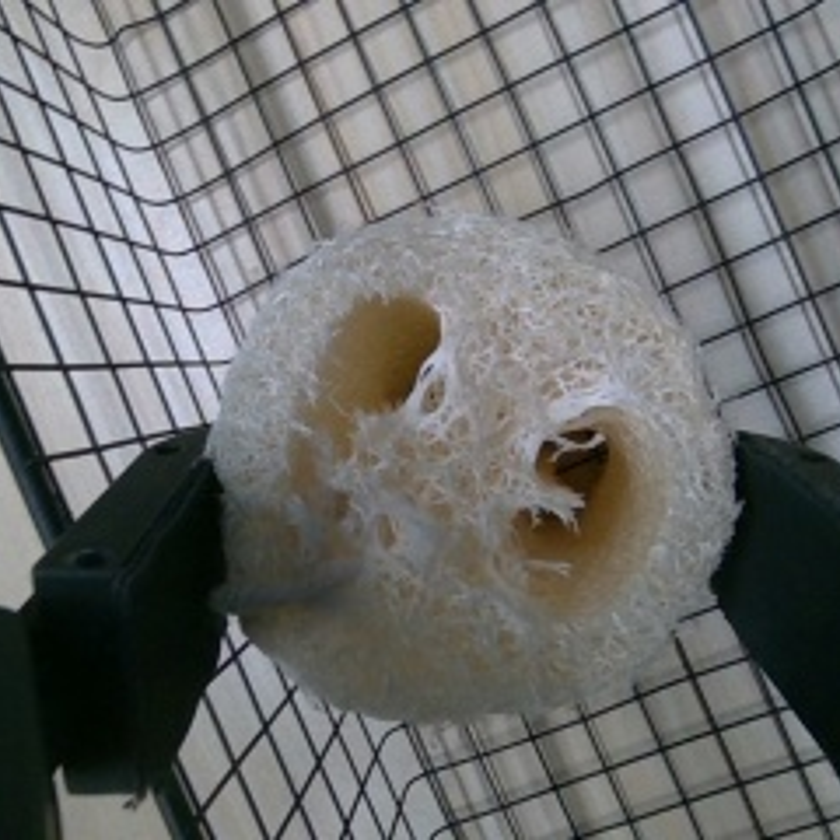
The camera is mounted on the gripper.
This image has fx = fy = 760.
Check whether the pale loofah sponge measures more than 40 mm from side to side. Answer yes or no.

Yes.

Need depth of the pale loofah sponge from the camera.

73 mm.

